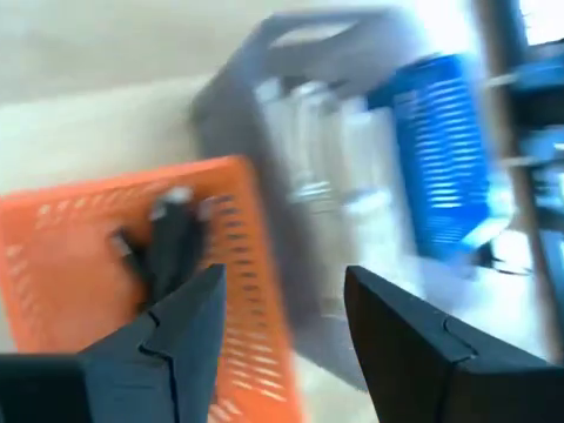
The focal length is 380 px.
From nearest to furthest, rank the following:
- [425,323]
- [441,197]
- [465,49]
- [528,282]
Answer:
[425,323], [441,197], [465,49], [528,282]

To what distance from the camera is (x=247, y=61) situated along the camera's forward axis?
6.58 inches

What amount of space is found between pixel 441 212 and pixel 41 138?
1.103ft

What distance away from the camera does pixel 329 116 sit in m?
0.194

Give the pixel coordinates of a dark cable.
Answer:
(165,241)

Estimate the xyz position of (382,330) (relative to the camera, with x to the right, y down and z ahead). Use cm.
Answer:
(2.2, 2.6, 8.4)

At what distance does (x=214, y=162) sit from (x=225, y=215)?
0.097 feet

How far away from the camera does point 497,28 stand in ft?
1.714

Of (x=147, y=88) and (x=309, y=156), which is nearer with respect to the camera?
(x=309, y=156)

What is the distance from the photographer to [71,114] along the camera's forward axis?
0.620ft

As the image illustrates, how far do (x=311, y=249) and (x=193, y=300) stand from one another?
0.101 metres

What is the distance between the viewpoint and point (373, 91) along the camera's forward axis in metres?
0.274

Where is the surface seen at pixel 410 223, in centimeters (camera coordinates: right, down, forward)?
(9.5, 0.9, 29.2)

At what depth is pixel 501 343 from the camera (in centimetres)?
6.7

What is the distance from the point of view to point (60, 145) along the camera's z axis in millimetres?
185

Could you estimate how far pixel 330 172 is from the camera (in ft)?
0.570

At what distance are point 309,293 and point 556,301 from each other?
56.1 centimetres

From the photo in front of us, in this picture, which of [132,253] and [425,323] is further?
[132,253]
